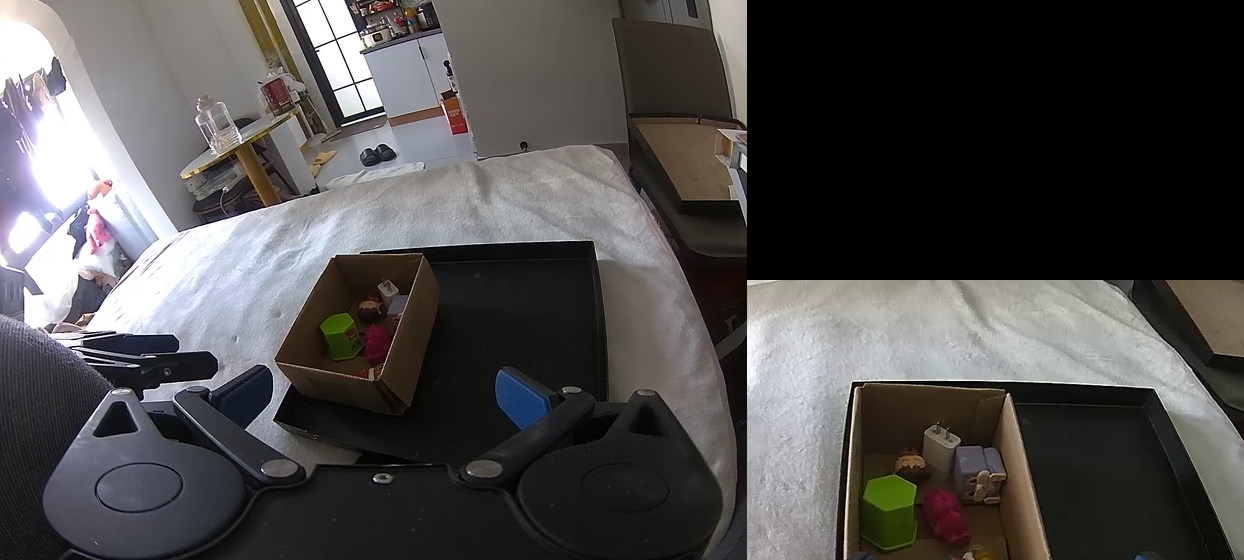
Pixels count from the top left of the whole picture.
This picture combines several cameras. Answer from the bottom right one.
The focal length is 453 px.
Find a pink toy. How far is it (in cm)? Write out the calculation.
Position in the image: (946, 517)
Endpoints: (933, 487), (957, 547)
Span in pixels = sqrt((957 - 933)**2 + (547 - 487)**2) = 65 px
Physical span ~ 6.0 cm
Depth = focal length * physical span / span in pixels = 453 * 6.0 / 65 = 41.8 cm
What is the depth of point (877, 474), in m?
0.446
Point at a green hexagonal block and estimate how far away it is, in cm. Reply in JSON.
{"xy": [888, 512], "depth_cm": 36.3}
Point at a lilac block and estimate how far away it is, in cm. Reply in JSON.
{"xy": [971, 472], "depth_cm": 41.5}
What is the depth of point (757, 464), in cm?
43.6
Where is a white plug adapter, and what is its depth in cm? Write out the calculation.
Position in the image: (941, 450)
Endpoints: (933, 472), (944, 428)
Span in pixels = sqrt((944 - 933)**2 + (472 - 428)**2) = 45 px
Physical span ~ 4.6 cm
Depth = focal length * physical span / span in pixels = 453 * 4.6 / 45 = 46.3 cm
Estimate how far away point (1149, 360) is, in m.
0.711
